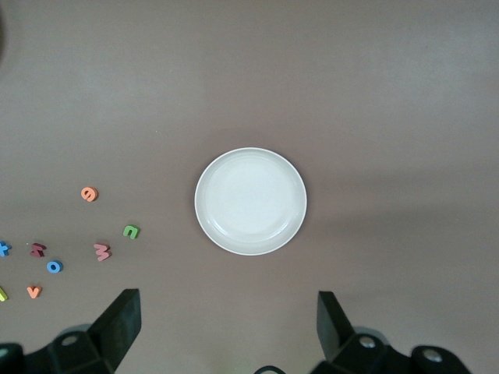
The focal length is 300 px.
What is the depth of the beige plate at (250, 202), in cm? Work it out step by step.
True size ≈ 20.2 cm
Edges: (194, 201), (307, 201)
Apparent size = 307 − 194 = 113 px
Depth = focal length × true size ÷ apparent size = 300 × 20.2 ÷ 113 = 53.6 cm
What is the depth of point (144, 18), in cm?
49.6
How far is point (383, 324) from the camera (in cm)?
61.2
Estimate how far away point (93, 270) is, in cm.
59.3
